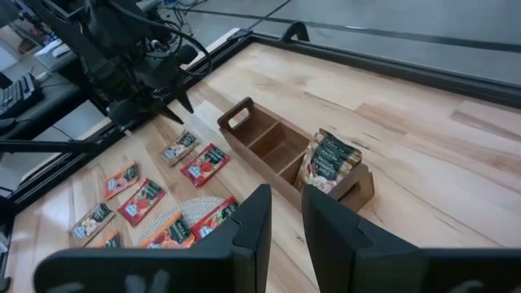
Operator: Left/right offset of the red strawberry sachet @ (x=143, y=199) with respect to the end effector? Give it in cm. Digits only. Positive means left.
Robot: 21.8
Operator: Where is the red strawberry sachet @ (x=143, y=199) vertically relative to where my hand is pointing, in the wrist camera image? Give it in cm. Digits only. Positive means down.
Robot: 19.3
Operator: From the tips of the fingers, how far forward along the approach axis is the red strawberry sachet @ (x=143, y=199)? Give it in cm. Digits only.
Robot: 30.6
